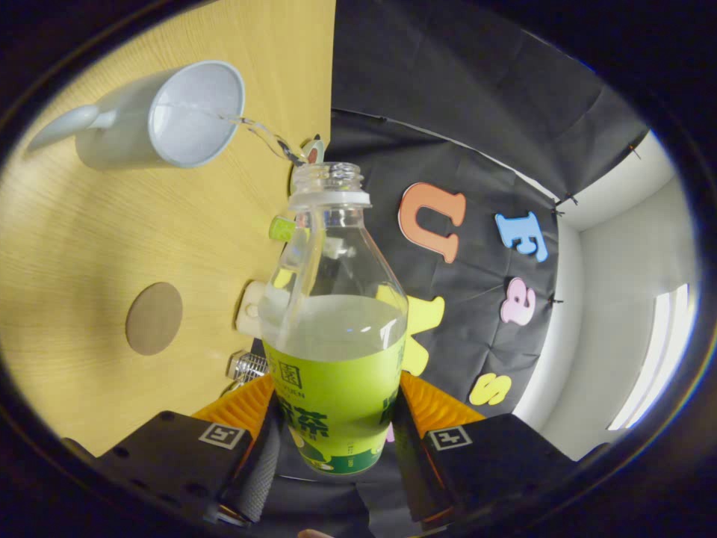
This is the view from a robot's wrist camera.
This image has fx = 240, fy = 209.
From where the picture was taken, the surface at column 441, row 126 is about 0.832 m away.
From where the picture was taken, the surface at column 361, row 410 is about 0.089 m away.
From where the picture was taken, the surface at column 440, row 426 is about 0.077 m away.
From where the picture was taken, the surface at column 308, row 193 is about 0.092 m away.
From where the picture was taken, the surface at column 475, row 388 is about 0.824 m away.
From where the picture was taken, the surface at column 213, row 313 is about 0.420 m away.
